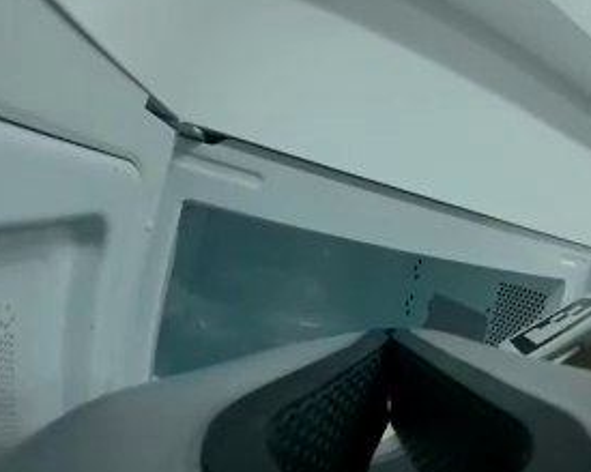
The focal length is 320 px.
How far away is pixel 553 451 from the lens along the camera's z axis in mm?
43

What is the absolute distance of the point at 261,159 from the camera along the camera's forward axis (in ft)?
0.502

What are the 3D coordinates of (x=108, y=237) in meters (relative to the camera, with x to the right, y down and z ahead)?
(-0.060, 0.002, 0.105)

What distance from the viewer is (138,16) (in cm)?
43.6

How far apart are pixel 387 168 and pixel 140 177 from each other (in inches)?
18.75

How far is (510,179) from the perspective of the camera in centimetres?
58.2

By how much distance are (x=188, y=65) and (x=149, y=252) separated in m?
0.412

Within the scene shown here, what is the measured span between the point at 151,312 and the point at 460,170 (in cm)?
57.1

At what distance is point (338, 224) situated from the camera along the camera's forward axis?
0.165m

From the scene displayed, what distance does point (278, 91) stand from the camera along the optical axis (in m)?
0.485

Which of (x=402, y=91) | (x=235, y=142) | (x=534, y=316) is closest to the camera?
(x=235, y=142)

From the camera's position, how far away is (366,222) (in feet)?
0.549

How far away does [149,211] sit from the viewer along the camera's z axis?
0.132m

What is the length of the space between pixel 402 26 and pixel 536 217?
52.5 centimetres

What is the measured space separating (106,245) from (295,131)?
1.411ft

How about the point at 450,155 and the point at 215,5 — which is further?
the point at 450,155

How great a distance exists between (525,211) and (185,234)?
66.4cm

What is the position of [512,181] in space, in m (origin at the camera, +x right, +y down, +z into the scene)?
(0.459, -0.106, 0.582)

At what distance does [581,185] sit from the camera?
2.068 ft

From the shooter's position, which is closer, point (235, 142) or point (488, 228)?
point (235, 142)

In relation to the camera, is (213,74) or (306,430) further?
(213,74)

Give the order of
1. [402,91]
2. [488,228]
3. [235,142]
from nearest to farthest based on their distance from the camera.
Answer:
[235,142] < [488,228] < [402,91]

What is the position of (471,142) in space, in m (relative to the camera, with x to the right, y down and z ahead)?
(0.342, -0.180, 0.554)
